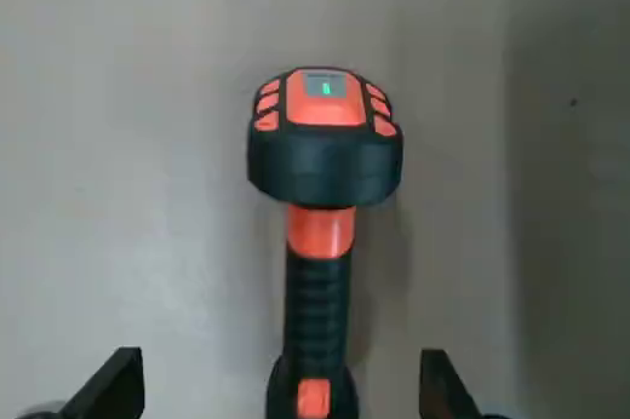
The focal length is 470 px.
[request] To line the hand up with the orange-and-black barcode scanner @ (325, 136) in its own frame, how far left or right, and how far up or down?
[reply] right 0.014 meters, then up 0.074 meters
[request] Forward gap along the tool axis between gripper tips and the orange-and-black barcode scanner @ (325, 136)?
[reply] 0.039 meters
